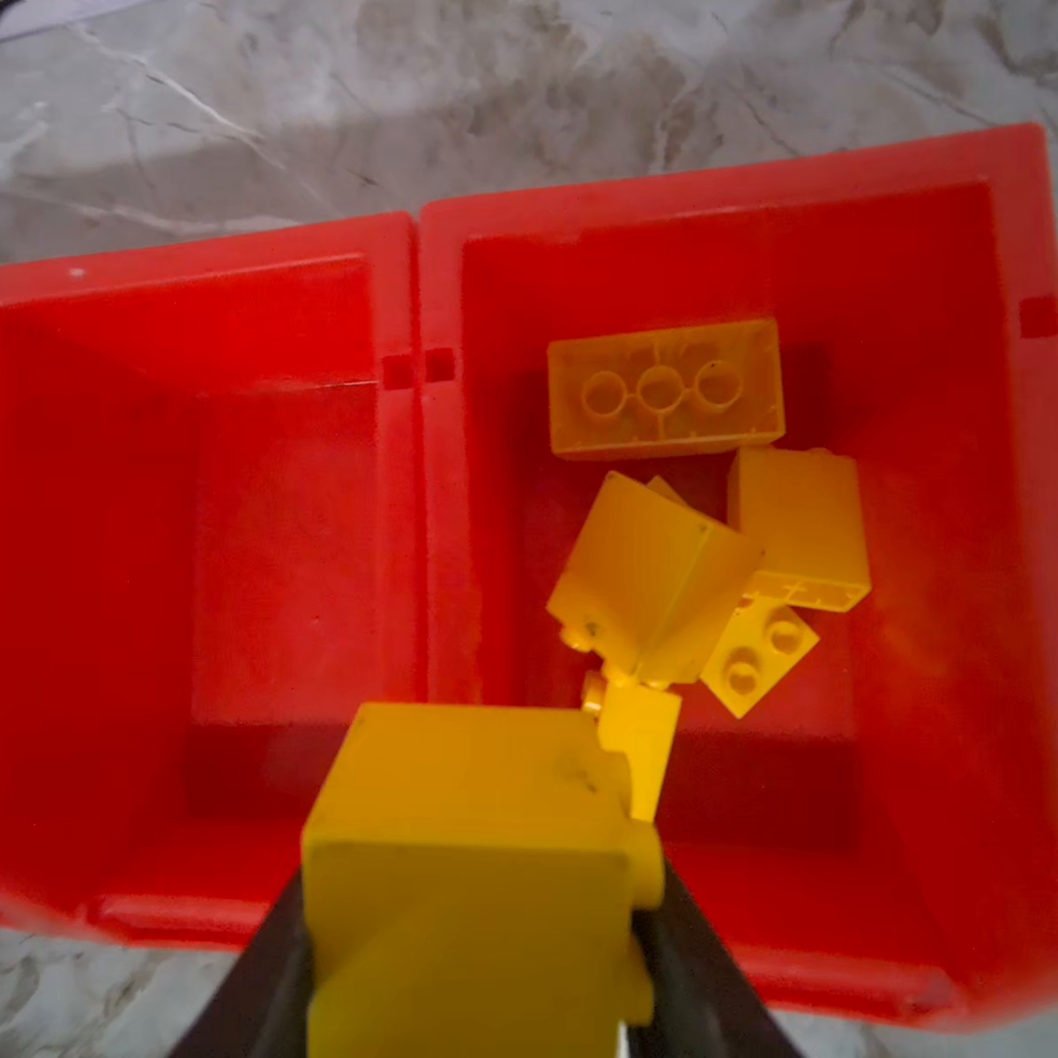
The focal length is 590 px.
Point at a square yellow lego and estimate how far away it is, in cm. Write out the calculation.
Location: (792, 490)
Opposite edges: (788, 451), (806, 607)
Size in the image = √((806 - 788)² + (607 - 451)²) = 157 px
Physical size ≈ 4.0 cm
Depth = focal length × physical size / size in the image = 590 × 4.0 / 157 = 15.0 cm
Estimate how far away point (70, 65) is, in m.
0.250
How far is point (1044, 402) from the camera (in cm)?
10.5
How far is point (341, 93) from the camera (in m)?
0.224
